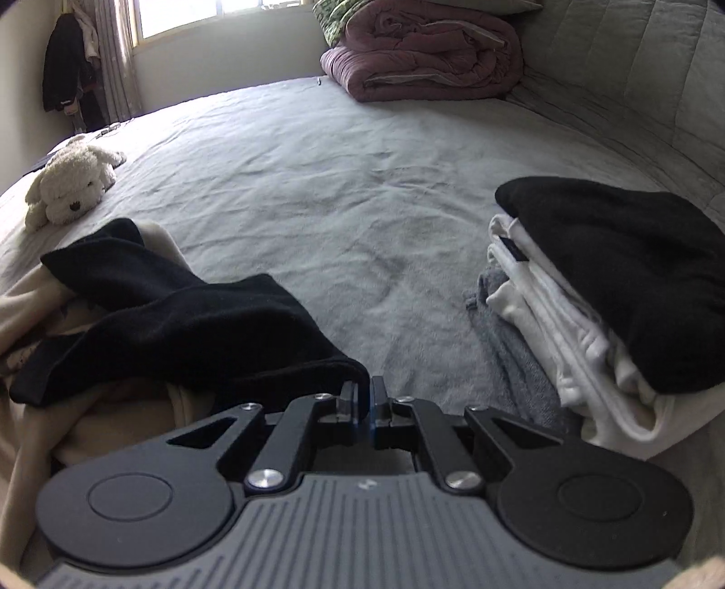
[INFO] pixel (184, 89) distance to camera: 181.7 cm.
[INFO] pixel (136, 210) ↔ pixel (395, 247) distance: 35.5 cm.
[INFO] pixel (491, 41)/pixel (424, 212) closer to camera: Pixel (424, 212).
[INFO] camera depth of pixel (136, 210): 36.9 cm.
[INFO] pixel (395, 247) camera distance: 27.9 cm.
